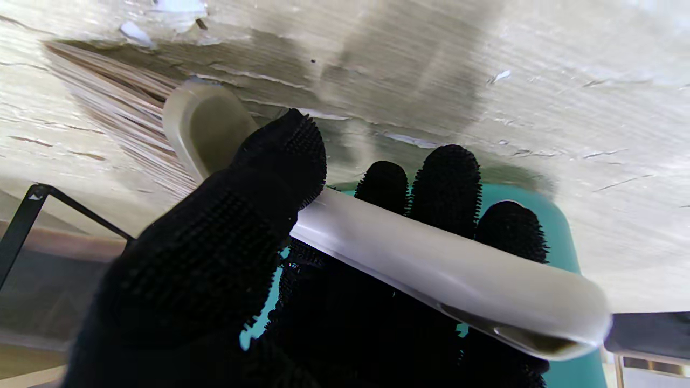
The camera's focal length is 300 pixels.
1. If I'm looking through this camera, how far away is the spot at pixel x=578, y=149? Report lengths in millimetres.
115 mm
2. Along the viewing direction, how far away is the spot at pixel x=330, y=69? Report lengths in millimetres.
94 mm
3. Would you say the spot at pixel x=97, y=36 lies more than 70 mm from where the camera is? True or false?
true
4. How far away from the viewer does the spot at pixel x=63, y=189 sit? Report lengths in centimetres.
24.3 cm
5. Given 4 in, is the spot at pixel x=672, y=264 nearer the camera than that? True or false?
false
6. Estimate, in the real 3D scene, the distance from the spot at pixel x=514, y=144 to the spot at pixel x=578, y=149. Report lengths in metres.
0.025 m
